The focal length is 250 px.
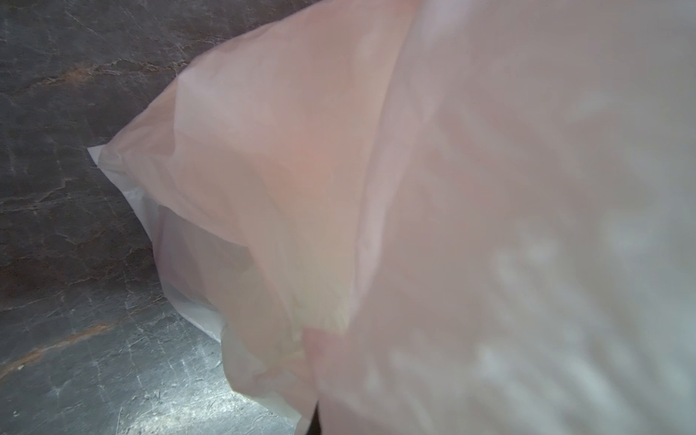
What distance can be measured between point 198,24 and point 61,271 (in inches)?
8.20

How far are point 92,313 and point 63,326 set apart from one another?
0.015 meters

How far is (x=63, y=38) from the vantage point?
17.9 centimetres

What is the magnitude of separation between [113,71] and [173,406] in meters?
0.239

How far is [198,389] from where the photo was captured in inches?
7.48

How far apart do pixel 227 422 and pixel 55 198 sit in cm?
19.5

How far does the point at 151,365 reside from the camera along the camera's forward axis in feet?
0.590

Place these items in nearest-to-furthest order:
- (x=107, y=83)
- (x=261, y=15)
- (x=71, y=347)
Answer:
(x=71, y=347) → (x=107, y=83) → (x=261, y=15)

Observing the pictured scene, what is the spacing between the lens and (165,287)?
7.19 inches

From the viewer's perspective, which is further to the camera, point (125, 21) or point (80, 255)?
point (125, 21)

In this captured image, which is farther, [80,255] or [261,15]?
[261,15]

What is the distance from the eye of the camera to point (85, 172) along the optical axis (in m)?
0.176

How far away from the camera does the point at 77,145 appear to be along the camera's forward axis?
0.576ft

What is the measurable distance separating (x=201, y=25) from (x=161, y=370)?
26.6 cm

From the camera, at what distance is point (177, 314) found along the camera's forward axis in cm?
19.0

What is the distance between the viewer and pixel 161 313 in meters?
0.185

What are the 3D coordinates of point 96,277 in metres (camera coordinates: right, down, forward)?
(-0.174, 0.039, 0.172)

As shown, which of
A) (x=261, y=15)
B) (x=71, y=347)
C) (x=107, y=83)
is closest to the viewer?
(x=71, y=347)

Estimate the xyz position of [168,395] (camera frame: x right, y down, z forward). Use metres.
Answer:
(-0.131, 0.121, 0.182)

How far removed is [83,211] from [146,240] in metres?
0.041

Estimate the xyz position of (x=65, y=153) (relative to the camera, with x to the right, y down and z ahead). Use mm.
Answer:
(-197, -42, 173)

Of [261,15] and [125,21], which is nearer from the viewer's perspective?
[125,21]

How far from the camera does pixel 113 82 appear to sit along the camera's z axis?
0.618 feet
